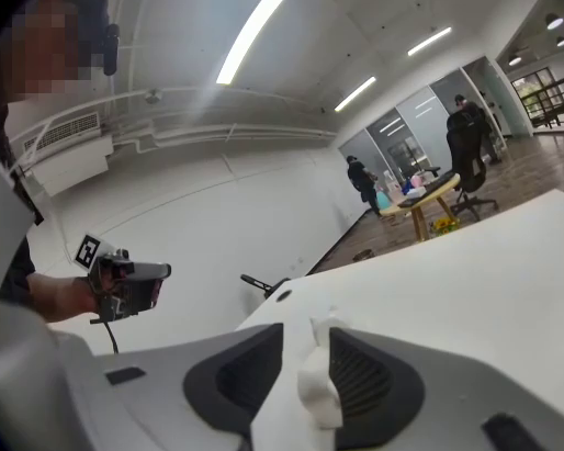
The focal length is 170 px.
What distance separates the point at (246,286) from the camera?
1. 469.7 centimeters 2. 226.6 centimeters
2. 226.6 centimeters
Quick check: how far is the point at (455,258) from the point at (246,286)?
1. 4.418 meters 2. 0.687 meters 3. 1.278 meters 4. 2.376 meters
4. 2.376 meters
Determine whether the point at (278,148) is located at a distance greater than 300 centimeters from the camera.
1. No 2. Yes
2. Yes
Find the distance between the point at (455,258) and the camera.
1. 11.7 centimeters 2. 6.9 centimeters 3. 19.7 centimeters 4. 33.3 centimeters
3. 19.7 centimeters
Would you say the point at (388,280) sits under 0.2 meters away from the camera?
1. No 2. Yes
1. No
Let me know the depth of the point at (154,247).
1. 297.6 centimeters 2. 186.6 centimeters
2. 186.6 centimeters
